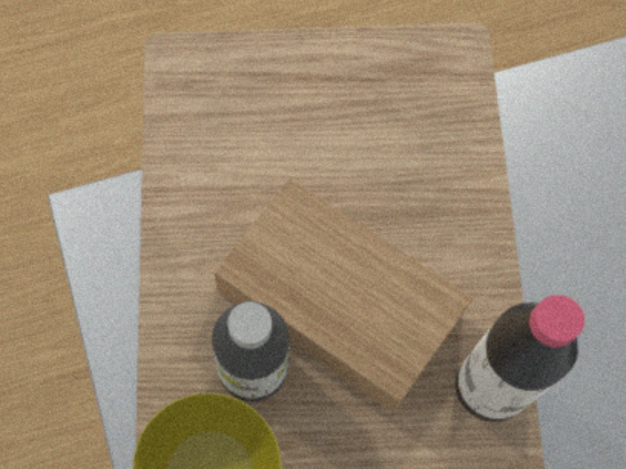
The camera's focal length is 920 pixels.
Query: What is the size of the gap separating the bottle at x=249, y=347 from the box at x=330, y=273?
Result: 0.8 cm
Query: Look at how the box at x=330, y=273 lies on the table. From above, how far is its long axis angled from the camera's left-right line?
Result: 35°
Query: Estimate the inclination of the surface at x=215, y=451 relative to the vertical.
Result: 90°
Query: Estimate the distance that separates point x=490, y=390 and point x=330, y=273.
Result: 15.3 cm
